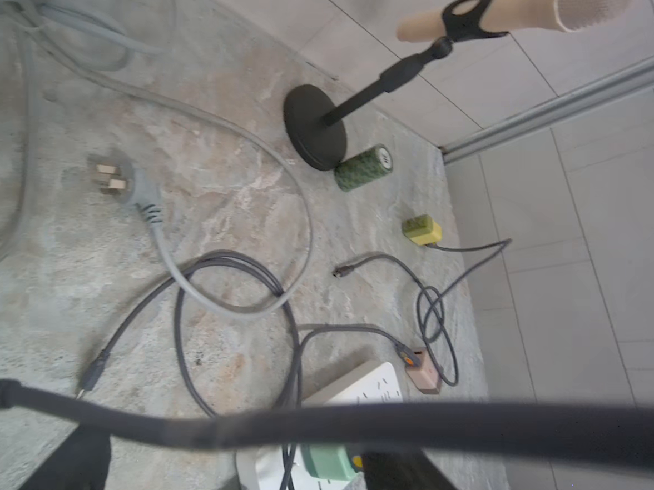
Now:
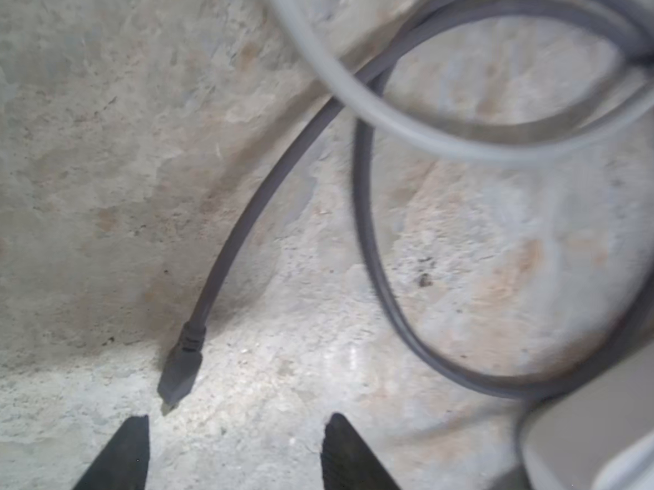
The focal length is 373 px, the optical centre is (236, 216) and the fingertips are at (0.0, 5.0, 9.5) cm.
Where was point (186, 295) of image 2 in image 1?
[99, 343]
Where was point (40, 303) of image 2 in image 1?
[34, 331]
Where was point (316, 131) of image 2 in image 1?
[163, 288]
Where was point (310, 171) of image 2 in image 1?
[159, 303]
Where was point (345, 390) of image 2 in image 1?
[159, 410]
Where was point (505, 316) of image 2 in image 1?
[230, 388]
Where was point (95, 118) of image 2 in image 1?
[83, 262]
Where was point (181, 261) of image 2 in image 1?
[100, 328]
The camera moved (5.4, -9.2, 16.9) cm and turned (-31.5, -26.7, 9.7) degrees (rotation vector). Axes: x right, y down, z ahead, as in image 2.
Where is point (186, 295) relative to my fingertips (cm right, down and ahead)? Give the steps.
Same point in image 1: (99, 343)
Lens distortion: small
Corrected for the turn = (99, 343) rotated by (31.5, 26.7, -9.7) degrees = (288, 133)
Parallax in y = 133 - 295 = -162 px
Pixels from centre = 133 - 216 = -83 px
Depth = (focal length · move down - pixels from centre · move ahead) / parallax = (373 · (-9.2) - (-83) · 16.9) / (-162) = (-3431.6 - (-1402.7)) / (-162) = -2028.9 / (-162) = 12.5 cm
Right of the camera = (x - centre x) · depth / focal length = (186 - 236) · 12.5 / 373 = -1.7 cm
Down from the camera = (y - centre y) · depth / focal length = (295 - 216) · 12.5 / 373 = 2.6 cm
Offset = (right, down, depth) - fingertips = (-1.7, 2.6, 12.5) - (0.0, 5.0, 9.5) = (-1.7, -2.4, 3.0) cm
Between the fingers? no
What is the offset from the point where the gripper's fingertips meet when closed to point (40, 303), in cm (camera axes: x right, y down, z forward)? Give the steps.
Same point in image 1: (34, 331)
Lens distortion: small
Corrected for the turn = (34, 331) rotated by (31.5, 26.7, -9.7) degrees = (232, 131)
Parallax in x = 232 - 40 = 192 px
Pixels from centre = 232 - 236 = -4 px
Depth = (focal length · move right - pixels from centre · move ahead) / parallax = (373 · 5.4 - (-4) · 16.9) / 192 = (2014.2 - (-67.6)) / 192 = 2081.8 / 192 = 10.8 cm
Right of the camera ≈ -5.7 cm
Down from the camera ≈ 2.3 cm
Offset = (right, down, depth) - fingertips = (-5.7, 2.3, 10.8) - (0.0, 5.0, 9.5) = (-5.7, -2.7, 1.3) cm
Between the fingers? no
